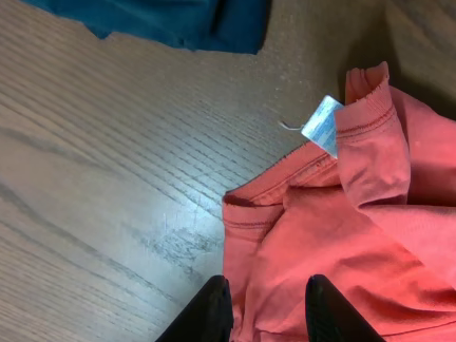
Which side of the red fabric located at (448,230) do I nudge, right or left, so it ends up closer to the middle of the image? right
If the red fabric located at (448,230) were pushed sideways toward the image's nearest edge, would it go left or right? right
